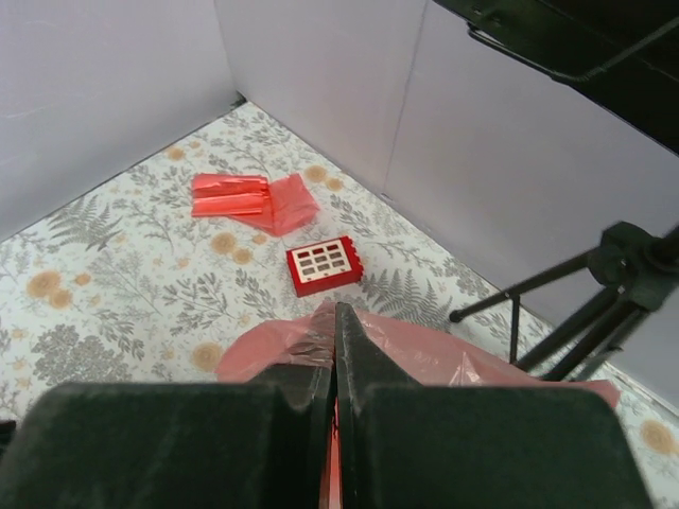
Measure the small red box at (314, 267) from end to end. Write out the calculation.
Real size ≈ 9.9 cm
Opposite edges: (290, 274), (357, 257)
Apparent size = √((357 - 290)² + (274 - 257)²) = 69 px
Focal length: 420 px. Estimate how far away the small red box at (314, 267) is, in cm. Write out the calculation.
Distance = focal length · real size / apparent size = 420 · 9.9 / 69 = 60.3 cm
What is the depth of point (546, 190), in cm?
47.7
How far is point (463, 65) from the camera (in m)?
0.46
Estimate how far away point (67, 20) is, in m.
0.58
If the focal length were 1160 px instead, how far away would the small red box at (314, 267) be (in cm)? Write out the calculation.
Distance = focal length · real size / apparent size = 1160 · 9.9 / 69 = 166.4 cm
